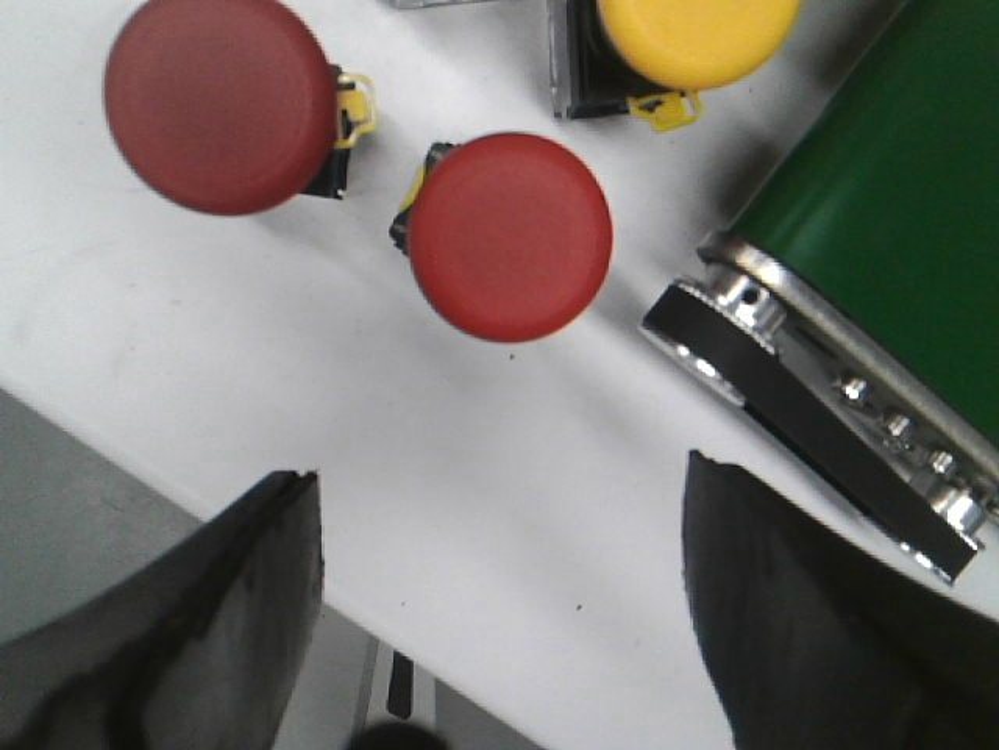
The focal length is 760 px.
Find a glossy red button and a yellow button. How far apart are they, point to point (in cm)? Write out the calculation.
Glossy red button: at (220, 86), depth ≈ 13.3 cm
Yellow button: at (689, 46), depth ≈ 14.1 cm
Gap in the image plane ≈ 8.3 cm
Depth gap = 14.1 - 13.3 = 0.8 cm
Total distance = √(gap in the image plane² + depth gap²) = √(8.3² + 0.8²) = 8.3 cm
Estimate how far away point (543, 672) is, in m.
0.241
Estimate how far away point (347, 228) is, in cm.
21.1
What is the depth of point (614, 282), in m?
0.223
